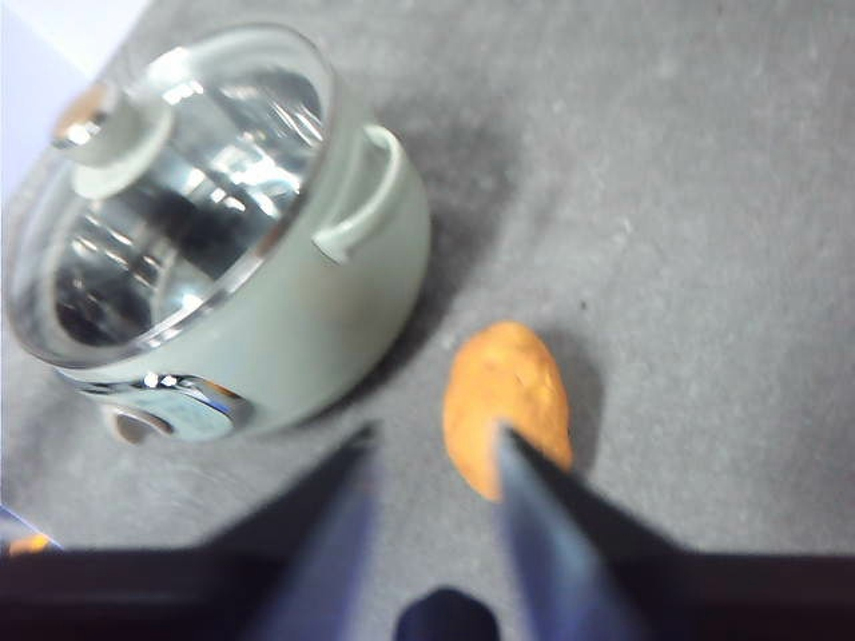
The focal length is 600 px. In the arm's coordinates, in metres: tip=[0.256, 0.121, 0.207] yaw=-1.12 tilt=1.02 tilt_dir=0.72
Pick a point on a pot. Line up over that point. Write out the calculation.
Pot: at (322, 322)
Going straight down, the gripper lands at: (594, 592)
Offset right in the image ≈ -0.113 m
Offset up in the image ≈ 0.126 m
Image right, in the arm's axes = (cos(yaw), sin(yaw)) = (cos(-1.12), sin(-1.12)) = (0.436, -0.900)
Image up, in the arm's axes = (-sin(yaw), cos(yaw)) = (0.900, 0.436)
Move = offset right × image right + offset up × image up = -0.113 × (0.436, -0.900) + 0.126 × (0.900, 0.436) = (0.064, 0.157) m
New position = tip + move = (0.256, 0.121) + (0.064, 0.157) = (0.320, 0.278) m
Length of the move = √(0.064² + 0.157²) = 0.170 m
Lined up before moving (within 0.02 m)? 0.170 ≥ 0.02, so no
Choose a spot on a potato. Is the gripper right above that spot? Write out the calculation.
Potato: at (508, 398)
Going straight down, the gripper lands at: (594, 592)
Offset right in the image ≈ -0.020 m
Offset up in the image ≈ 0.075 m
Image right, in the arm's axes = (cos(yaw), sin(yaw)) = (cos(-1.12), sin(-1.12)) = (0.436, -0.900)
Image up, in the arm's axes = (-sin(yaw), cos(yaw)) = (0.900, 0.436)
Move = offset right × image right + offset up × image up = -0.020 × (0.436, -0.900) + 0.075 × (0.900, 0.436) = (0.059, 0.051) m
New position = tip + move = (0.256, 0.121) + (0.059, 0.051) = (0.315, 0.172) m
Length of the move = √(0.059² + 0.051²) = 0.078 m
Lined up (within 0.02 m)? 0.078 ≥ 0.02, so no
